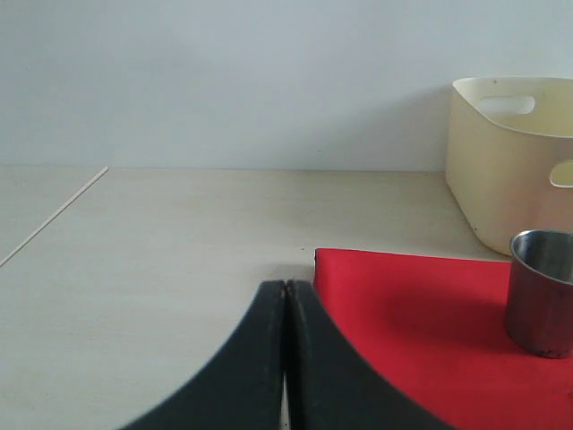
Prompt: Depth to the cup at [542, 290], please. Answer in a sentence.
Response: The camera is 0.330 m from the cup at [542, 290].

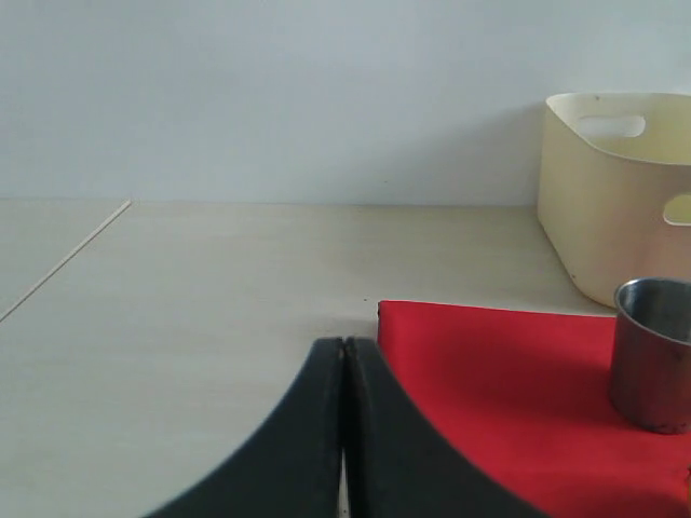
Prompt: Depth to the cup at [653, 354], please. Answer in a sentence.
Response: The camera is 0.330 m from the cup at [653, 354].

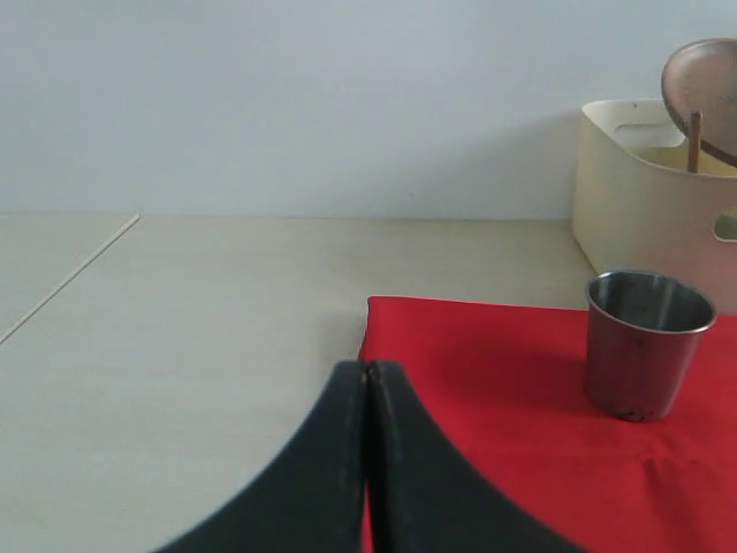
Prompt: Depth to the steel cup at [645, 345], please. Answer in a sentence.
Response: The camera is 0.336 m from the steel cup at [645, 345].

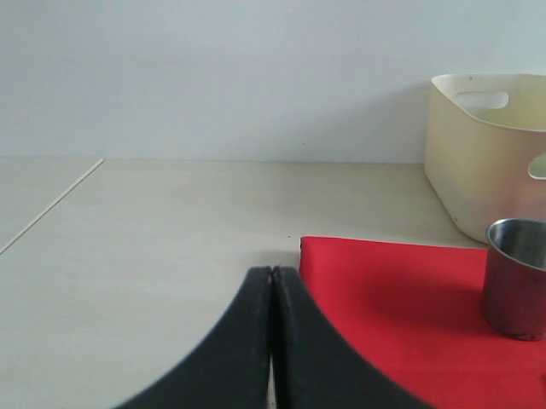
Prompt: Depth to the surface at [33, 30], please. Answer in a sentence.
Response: The camera is 0.647 m from the surface at [33, 30].

